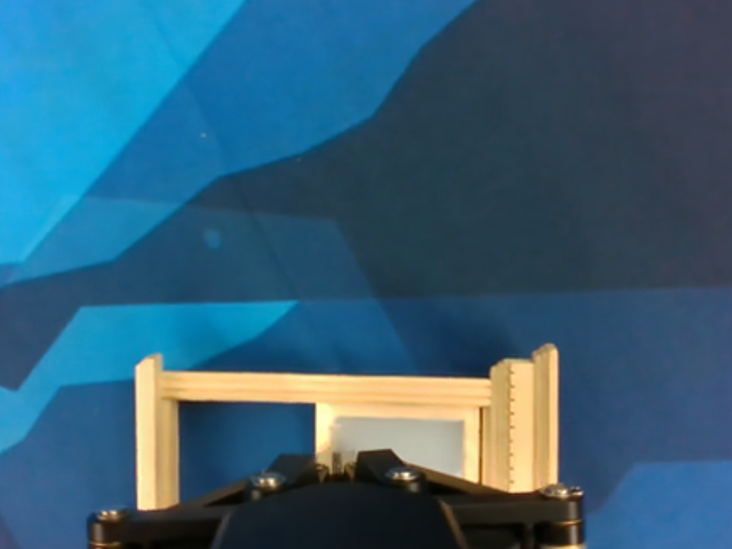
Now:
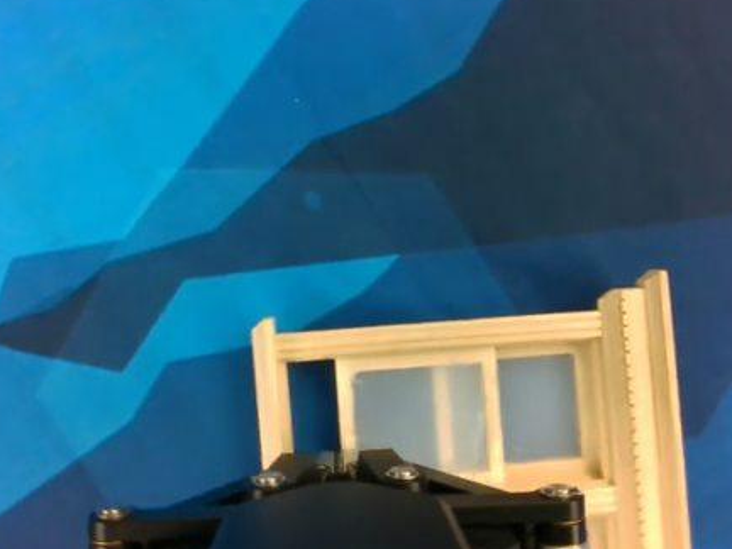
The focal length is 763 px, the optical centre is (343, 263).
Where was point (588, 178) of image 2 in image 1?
[500, 238]
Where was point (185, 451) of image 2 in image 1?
[74, 473]
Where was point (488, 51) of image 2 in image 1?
[406, 98]
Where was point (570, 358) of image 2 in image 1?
[458, 424]
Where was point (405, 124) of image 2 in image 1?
[313, 168]
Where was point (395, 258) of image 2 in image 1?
[294, 304]
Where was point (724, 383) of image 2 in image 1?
[626, 462]
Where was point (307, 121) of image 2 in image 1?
[213, 157]
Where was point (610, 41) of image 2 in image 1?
[537, 96]
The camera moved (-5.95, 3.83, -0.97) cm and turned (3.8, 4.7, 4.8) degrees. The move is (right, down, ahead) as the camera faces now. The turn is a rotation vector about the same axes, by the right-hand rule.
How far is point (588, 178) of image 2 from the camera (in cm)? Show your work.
Match in image 1: (500, 238)
Lens distortion: small
Without the rotation = (500, 238) rotated by (-3.8, -4.7, -4.8) degrees = (435, 278)
Disparity in x = 435 - 588 = -153 px
Pixels from centre = 435 - 343 = 92 px
Depth = (focal length * move right - pixels from centre * move ahead) / disparity = (763 * (-5.95) - 92 * (-0.97)) / (-153) = (-4539.85 - (-89.24)) / (-153) = -4450.61 / (-153) = 29.1 cm
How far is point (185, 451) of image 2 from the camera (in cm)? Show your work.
Match in image 1: (74, 473)
Lens distortion: small
Without the rotation = (74, 473) rotated by (-3.8, -4.7, -4.8) degrees = (16, 562)
Disparity in x = 16 - 185 = -169 px
Pixels from centre = 16 - 343 = -327 px
Depth = (focal length * move right - pixels from centre * move ahead) / disparity = (763 * (-5.95) - (-327) * (-0.97)) / (-169) = (-4539.85 - 317.19) / (-169) = -4857.04 / (-169) = 28.7 cm
